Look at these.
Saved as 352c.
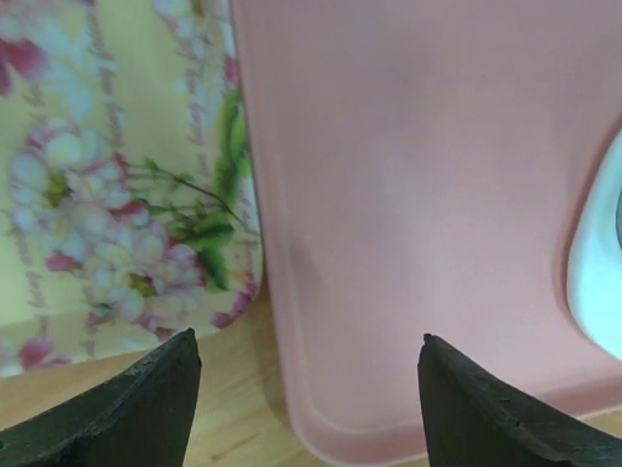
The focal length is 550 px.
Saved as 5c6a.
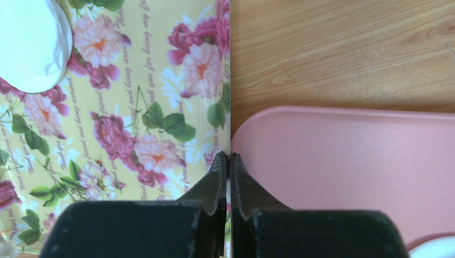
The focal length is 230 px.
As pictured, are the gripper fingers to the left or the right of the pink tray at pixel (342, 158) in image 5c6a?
left

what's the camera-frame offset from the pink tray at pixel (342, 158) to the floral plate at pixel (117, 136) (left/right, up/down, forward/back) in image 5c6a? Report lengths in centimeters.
left 15.2 / up 1.4 / forward 1.6

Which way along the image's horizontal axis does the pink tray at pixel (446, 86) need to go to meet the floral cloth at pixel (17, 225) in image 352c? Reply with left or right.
left

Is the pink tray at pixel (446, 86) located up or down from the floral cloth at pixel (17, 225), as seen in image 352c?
up

